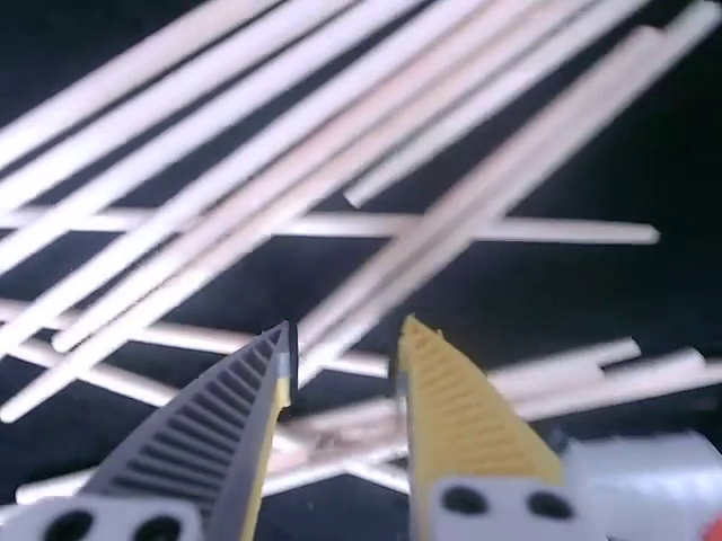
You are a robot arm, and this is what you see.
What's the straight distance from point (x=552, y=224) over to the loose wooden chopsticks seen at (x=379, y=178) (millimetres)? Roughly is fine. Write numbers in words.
Forty-nine millimetres.
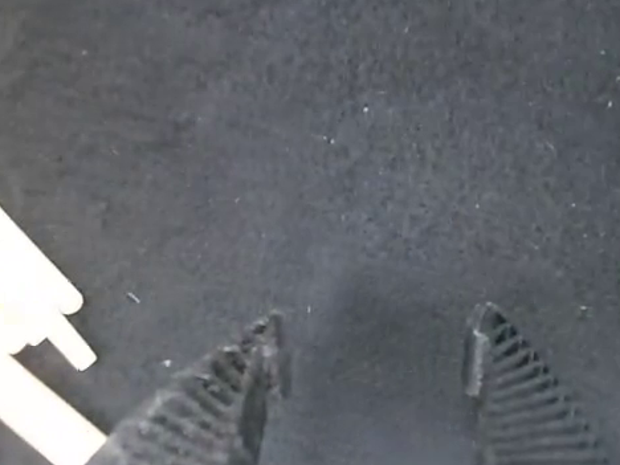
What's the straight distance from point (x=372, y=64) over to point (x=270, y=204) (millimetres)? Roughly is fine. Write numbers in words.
Forty millimetres.
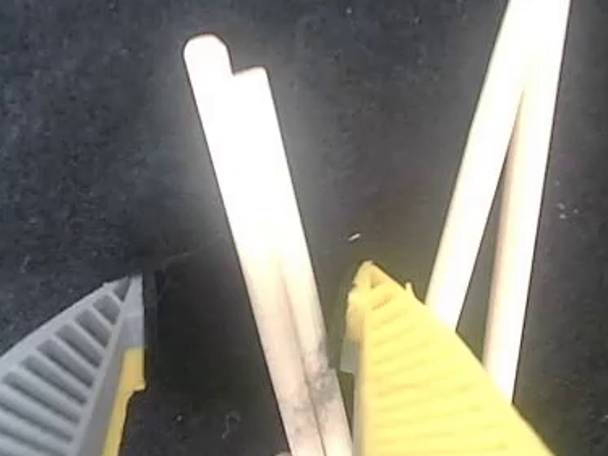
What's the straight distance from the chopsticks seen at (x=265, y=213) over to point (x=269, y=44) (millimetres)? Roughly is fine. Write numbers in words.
Twenty-five millimetres.
